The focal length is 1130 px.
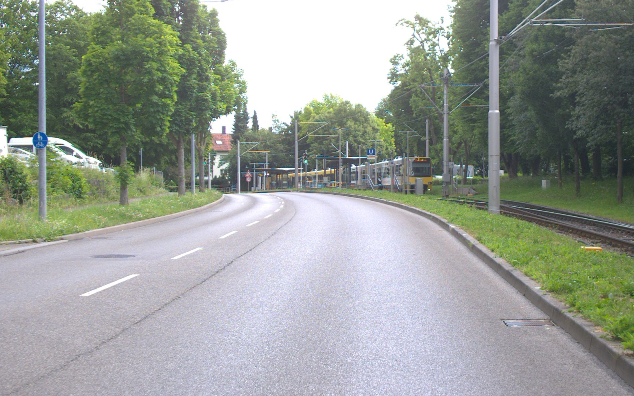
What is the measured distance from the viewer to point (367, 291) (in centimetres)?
1443

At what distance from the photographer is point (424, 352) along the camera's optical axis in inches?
375

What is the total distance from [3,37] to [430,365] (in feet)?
219

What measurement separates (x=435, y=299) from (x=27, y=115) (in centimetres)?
6919

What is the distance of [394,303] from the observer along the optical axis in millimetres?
13054

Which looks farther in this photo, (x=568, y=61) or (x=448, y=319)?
(x=568, y=61)

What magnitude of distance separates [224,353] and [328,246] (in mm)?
13759

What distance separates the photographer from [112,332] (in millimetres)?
10630

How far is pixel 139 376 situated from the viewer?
27.6 feet

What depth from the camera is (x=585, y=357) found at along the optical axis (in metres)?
9.49

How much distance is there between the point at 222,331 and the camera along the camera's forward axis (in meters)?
10.7

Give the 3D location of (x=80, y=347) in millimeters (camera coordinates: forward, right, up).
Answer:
(9786, -2026, -1320)

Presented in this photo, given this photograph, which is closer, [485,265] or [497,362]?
[497,362]

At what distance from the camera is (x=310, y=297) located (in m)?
13.7

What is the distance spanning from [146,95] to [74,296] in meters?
22.5

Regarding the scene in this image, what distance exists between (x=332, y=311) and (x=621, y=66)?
38.5 metres

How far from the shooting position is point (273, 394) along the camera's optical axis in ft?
25.7

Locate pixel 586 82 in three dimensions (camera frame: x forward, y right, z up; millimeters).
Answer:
(50402, 12087, 4947)

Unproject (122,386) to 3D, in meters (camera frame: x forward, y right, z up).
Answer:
(8.06, -1.37, -1.37)

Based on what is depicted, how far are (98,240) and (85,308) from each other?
44.6 feet

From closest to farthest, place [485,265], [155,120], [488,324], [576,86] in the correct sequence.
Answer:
[488,324] → [485,265] → [155,120] → [576,86]

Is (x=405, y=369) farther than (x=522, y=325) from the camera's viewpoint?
No

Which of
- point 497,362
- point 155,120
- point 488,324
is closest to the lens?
point 497,362
